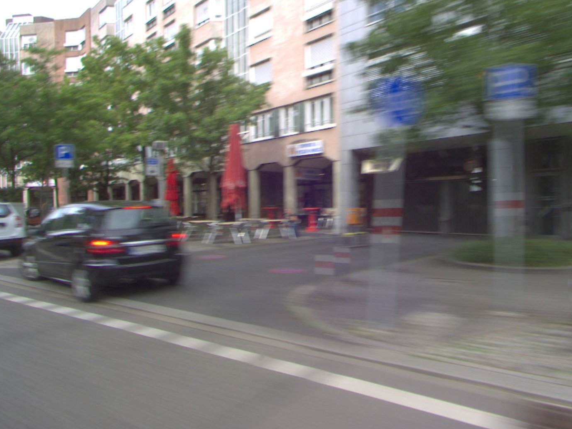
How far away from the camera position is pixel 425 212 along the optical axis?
18523mm

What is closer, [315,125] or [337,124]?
[337,124]

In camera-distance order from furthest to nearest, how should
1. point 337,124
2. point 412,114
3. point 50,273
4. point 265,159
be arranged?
point 265,159, point 337,124, point 50,273, point 412,114

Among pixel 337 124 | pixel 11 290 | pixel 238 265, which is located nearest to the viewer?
pixel 11 290

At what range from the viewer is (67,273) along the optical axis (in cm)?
836

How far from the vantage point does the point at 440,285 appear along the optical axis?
288 inches

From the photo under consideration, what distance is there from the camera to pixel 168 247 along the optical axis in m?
7.49

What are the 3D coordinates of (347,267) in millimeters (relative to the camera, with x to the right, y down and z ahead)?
(1473, 1214, 9611)

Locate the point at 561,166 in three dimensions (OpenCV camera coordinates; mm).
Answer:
(9927, -1664, 13860)

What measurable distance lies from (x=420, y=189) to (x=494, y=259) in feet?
46.5

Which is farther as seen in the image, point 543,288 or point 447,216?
point 447,216

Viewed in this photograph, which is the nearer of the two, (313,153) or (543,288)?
(543,288)

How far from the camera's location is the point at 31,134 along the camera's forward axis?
18874 millimetres

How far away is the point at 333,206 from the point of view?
77.0ft

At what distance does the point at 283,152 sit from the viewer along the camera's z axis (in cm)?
2184

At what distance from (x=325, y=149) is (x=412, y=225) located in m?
6.58

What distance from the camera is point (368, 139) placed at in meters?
17.3

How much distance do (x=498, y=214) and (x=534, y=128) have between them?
11.0 feet

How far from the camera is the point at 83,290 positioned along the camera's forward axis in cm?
695

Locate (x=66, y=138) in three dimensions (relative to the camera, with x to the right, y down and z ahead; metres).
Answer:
(-7.57, -2.53, 14.88)

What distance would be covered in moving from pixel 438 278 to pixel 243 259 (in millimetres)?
5341

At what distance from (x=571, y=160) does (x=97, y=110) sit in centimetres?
1743

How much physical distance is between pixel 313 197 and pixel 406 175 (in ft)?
19.7
